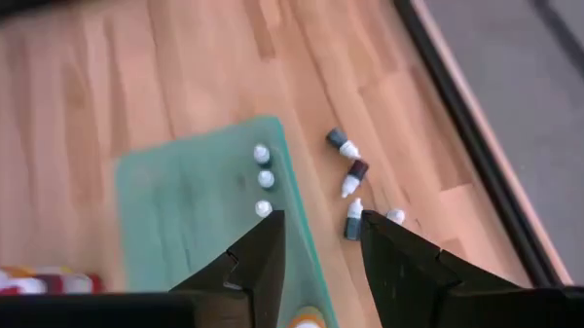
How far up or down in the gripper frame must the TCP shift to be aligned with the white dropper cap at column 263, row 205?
Shift 9.8cm down.
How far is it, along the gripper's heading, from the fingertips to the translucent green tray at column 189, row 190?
26.6cm ahead.
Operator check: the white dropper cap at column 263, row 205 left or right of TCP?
Left, no doubt.
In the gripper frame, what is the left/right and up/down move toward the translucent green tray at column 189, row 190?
It's 14.8cm to the left and 10.4cm down.
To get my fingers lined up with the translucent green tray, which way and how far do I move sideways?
Something like 14.8cm to the left.
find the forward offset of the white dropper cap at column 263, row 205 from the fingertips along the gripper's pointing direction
About 21.2cm, forward only.
